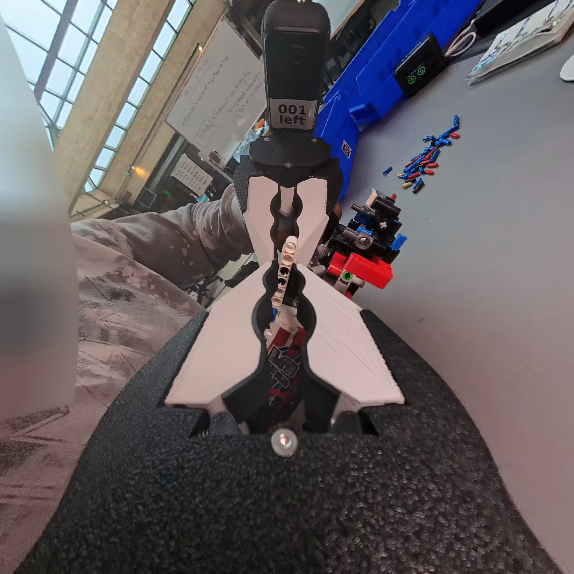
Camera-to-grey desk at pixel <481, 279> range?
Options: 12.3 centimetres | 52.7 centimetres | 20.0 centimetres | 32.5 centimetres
20.0 centimetres

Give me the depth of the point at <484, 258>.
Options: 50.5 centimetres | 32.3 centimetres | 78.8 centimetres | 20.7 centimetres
20.7 centimetres

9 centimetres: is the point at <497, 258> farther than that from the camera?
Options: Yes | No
Yes

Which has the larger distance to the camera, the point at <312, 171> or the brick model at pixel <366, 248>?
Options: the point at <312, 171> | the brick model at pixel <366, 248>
the point at <312, 171>

